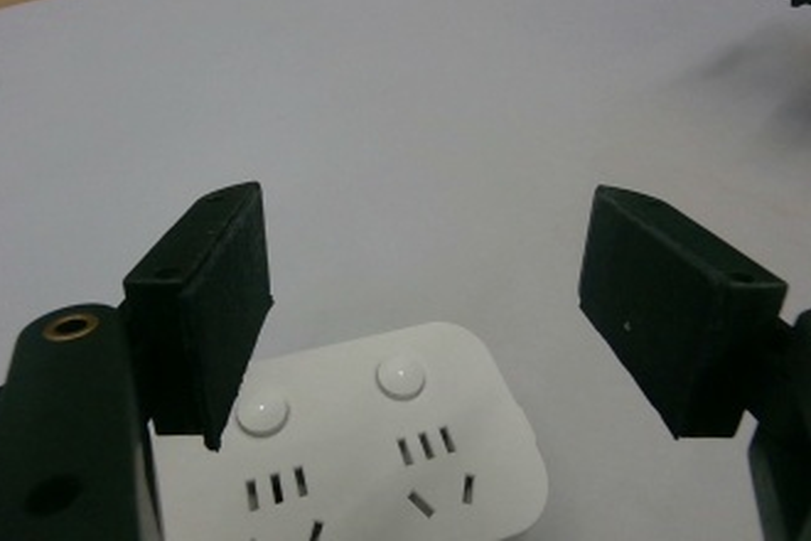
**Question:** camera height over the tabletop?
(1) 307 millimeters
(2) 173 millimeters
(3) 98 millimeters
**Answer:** (2) 173 millimeters

